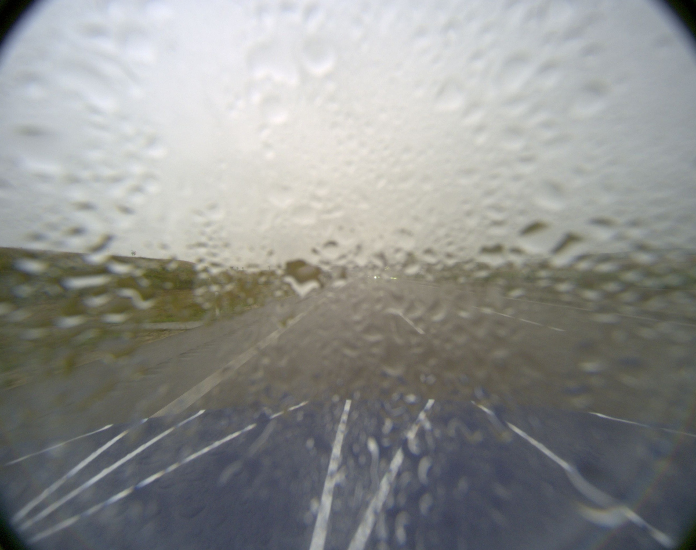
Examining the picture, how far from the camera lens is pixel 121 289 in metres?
23.3

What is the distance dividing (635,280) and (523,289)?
18.3 ft

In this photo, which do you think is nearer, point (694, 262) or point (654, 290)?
point (654, 290)

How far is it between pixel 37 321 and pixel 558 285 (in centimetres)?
2442

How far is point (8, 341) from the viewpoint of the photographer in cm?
739

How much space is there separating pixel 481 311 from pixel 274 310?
9.41m

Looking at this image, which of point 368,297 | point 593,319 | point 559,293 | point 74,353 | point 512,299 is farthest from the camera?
point 368,297

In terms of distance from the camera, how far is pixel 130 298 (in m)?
19.5

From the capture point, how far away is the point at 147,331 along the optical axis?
7.99m

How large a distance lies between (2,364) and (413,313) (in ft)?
38.1

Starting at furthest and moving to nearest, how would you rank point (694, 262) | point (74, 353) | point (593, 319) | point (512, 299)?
point (694, 262), point (512, 299), point (593, 319), point (74, 353)

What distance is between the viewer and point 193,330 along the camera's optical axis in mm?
7869

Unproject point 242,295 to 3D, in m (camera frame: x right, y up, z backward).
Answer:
(-9.45, -1.55, -21.55)

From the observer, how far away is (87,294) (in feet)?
67.4

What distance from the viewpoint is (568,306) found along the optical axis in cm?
1136

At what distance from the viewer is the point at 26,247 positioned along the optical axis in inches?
2278

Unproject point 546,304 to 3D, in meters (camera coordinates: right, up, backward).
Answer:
(10.33, -1.38, -12.83)

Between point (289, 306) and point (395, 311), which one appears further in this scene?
point (289, 306)

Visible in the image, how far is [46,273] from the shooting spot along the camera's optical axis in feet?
65.8

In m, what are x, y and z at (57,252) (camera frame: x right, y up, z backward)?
(-74.37, 6.54, -62.28)

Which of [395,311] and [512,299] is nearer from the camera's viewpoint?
[395,311]

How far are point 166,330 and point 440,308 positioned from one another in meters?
10.6

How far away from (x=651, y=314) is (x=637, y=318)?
523 mm
